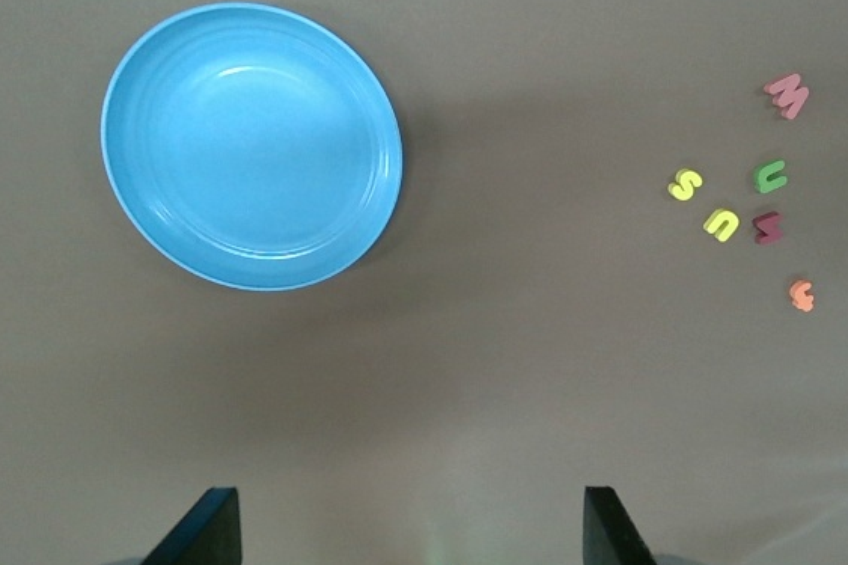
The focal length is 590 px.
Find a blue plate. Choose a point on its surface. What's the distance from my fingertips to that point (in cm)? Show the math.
Where the fingertips would meet: at (413, 500), depth ~ 16.4 cm
Blue plate: at (253, 145), depth ~ 41.0 cm
Forward = object depth - fingertip depth = 41.0 - 16.4 = 24.6 cm
Right of the fingertips ~ -12.8 cm
Down from the fingertips ~ -15.7 cm
Distance = sqrt(forward**2 + right**2 + down**2) = sqrt(24.6**2 + (-12.8)**2 + (-15.7)**2) = 31.9 cm
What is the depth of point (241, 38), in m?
0.38
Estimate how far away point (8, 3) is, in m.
0.36
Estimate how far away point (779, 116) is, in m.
0.46
